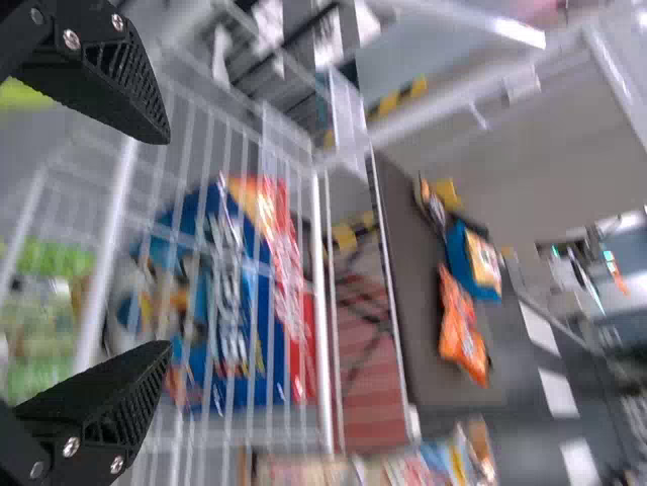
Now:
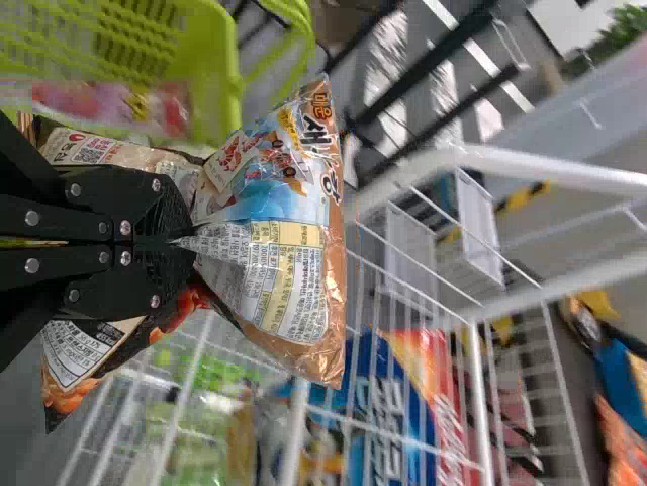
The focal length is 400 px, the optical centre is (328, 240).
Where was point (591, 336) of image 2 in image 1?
[439, 219]
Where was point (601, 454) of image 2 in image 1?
[437, 309]
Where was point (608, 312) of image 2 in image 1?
[454, 201]
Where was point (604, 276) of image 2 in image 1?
[417, 114]
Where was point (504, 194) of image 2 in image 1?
[379, 96]
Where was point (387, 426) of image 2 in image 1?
[225, 257]
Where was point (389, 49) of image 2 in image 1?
out of view
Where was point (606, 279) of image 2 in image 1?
[418, 117]
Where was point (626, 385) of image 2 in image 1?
[462, 256]
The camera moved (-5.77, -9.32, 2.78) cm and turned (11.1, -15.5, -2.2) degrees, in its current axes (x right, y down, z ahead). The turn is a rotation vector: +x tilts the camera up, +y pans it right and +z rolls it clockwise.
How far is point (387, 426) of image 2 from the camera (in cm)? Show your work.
Match in image 1: (225, 257)
Lens distortion: small
Corrected for the turn = (225, 257) rotated by (-11.1, 15.5, 2.2) degrees = (332, 333)
Disparity in y = 333 - 426 = -93 px
Pixels from centre = 333 - 240 = 93 px
Depth = (focal length * move down - pixels from centre * move ahead) / disparity = (400 * (-9.32) - 93 * 2.78) / (-93) = (-3728 - 258.54) / (-93) = -3986.54 / (-93) = 42.9 cm
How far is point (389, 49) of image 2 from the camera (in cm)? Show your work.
Match in image 1: out of view, so can't triangulate
Estimated depth: about 317.0 cm
